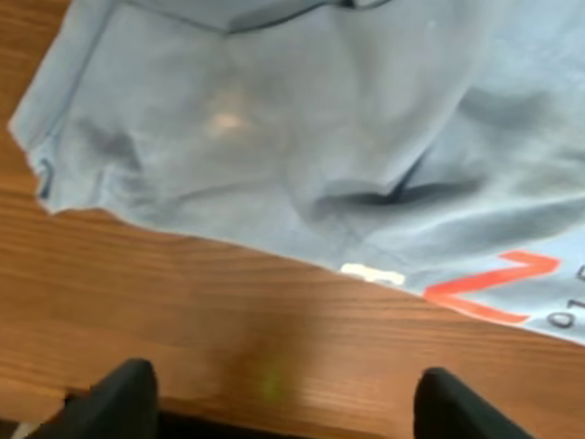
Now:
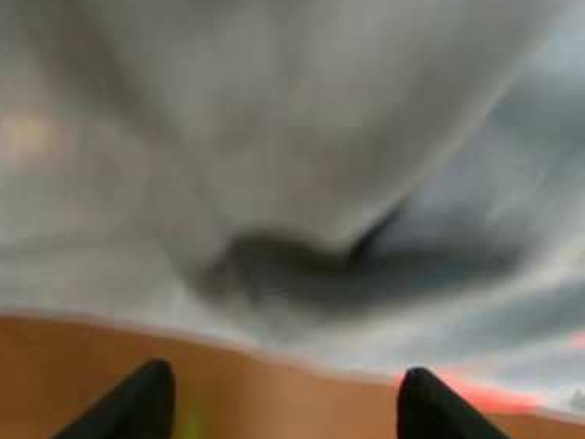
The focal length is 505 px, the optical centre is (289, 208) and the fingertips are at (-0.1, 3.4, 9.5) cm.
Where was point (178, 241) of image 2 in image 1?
[296, 187]
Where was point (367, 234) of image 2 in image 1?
[404, 180]
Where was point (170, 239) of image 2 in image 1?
[291, 185]
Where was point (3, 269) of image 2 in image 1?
[191, 205]
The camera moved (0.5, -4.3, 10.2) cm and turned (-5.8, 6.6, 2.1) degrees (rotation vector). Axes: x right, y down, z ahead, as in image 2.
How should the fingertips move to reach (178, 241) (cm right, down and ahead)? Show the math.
Match in image 1: (296, 187)
Lens distortion: small
Without the rotation = (296, 187) rotated by (5.8, -6.6, -2.1) degrees = (236, 136)
Disparity in y = 136 − 241 = -105 px
Pixels from centre = 136 − 208 = -72 px
Depth = (focal length × move down − pixels from centre × move ahead) ÷ disparity = (505 × (-4.3) − (-72) × 10.2) ÷ (-105) = (-2171.5 − (-734.4)) ÷ (-105) = -1437.1 ÷ (-105) = 13.7 cm
Right of the camera = (x − centre x) × depth ÷ focal length = (178 − 289) × 13.7 ÷ 505 = -3.0 cm
Down from the camera = (y − centre y) × depth ÷ focal length = (241 − 208) × 13.7 ÷ 505 = 0.9 cm
From the fingertips = (right, down, depth) − fingertips = (-3.0, 0.9, 13.7) − (-0.1, 3.4, 9.5) = (-2.9, -2.5, 4.2) cm
Between the fingers? no
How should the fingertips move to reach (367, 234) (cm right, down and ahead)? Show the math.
Match in image 1: (404, 180)
Lens distortion: small
Without the rotation = (404, 180) rotated by (5.8, -6.6, -2.1) degrees = (343, 126)
Disparity in y = 126 − 234 = -108 px
Pixels from centre = 126 − 208 = -82 px
Depth = (focal length × move down − pixels from centre × move ahead) ÷ disparity = (505 × (-4.3) − (-82) × 10.2) ÷ (-108) = (-2171.5 − (-836.4)) ÷ (-108) = -1335.1 ÷ (-108) = 12.4 cm
Right of the camera = (x − centre x) × depth ÷ focal length = (367 − 289) × 12.4 ÷ 505 = 1.9 cm
Down from the camera = (y − centre y) × depth ÷ focal length = (234 − 208) × 12.4 ÷ 505 = 0.6 cm
From the fingertips = (right, down, depth) − fingertips = (1.9, 0.6, 12.4) − (-0.1, 3.4, 9.5) = (2.0, -2.8, 2.9) cm
Between the fingers? no
